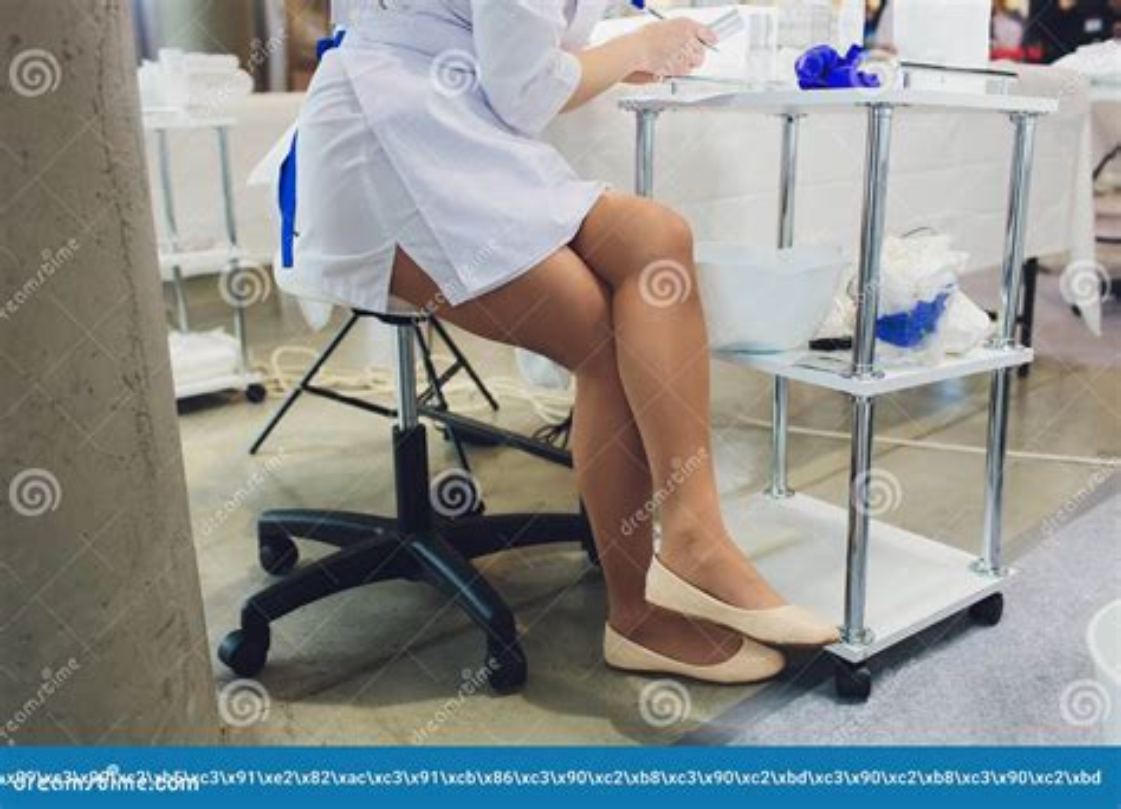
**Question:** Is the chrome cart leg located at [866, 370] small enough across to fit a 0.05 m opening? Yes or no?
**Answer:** Yes.

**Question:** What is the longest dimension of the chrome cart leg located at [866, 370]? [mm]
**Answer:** 682 mm.

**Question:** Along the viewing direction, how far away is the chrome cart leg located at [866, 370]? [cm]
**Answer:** 211.5 cm.

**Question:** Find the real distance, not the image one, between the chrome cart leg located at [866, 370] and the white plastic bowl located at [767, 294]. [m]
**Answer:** 0.168 m.

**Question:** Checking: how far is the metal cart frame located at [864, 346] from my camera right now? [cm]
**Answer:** 211.2 cm.

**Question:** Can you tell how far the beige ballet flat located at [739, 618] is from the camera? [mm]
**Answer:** 2078 mm.

